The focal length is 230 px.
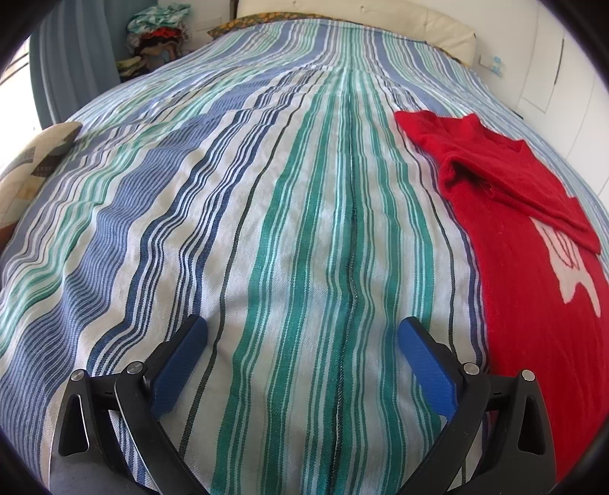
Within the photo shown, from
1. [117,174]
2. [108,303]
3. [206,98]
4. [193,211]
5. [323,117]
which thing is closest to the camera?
[108,303]

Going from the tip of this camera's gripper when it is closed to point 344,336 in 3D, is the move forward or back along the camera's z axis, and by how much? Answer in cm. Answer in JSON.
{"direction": "back", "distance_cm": 3.8}

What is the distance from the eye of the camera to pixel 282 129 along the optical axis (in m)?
0.194

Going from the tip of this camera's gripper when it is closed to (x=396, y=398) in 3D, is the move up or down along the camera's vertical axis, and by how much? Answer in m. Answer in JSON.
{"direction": "down", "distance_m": 0.024}

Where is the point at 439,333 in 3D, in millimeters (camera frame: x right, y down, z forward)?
(64, 38, 92)

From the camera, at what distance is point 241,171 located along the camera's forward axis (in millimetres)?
154

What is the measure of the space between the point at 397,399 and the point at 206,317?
0.089m

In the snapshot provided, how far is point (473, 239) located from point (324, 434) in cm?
14.3

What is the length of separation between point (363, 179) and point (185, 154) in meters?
0.147

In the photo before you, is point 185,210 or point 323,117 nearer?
point 185,210

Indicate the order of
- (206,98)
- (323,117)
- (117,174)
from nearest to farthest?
1. (117,174)
2. (323,117)
3. (206,98)

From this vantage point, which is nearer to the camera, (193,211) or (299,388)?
(299,388)

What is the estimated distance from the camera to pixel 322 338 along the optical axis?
9.1 centimetres

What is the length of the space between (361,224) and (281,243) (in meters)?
0.046

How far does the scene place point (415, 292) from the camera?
10.4cm

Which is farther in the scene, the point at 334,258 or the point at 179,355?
the point at 334,258

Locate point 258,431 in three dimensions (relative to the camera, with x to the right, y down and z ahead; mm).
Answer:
(-16, 66, 68)

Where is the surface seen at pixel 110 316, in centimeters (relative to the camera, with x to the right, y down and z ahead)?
(-10.2, 3.4, 9.1)

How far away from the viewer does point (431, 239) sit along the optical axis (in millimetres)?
125

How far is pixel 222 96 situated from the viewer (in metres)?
0.276

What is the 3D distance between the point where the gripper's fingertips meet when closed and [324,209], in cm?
6.1

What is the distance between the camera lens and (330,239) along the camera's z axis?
121mm

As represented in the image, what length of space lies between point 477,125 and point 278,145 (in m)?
0.325

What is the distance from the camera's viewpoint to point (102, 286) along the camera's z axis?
4.01 inches

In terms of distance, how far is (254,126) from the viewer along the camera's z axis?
19.7 cm

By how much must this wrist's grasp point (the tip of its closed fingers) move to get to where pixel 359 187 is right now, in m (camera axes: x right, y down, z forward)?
(0.038, -0.078, 0.017)

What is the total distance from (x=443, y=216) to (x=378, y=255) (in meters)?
0.068
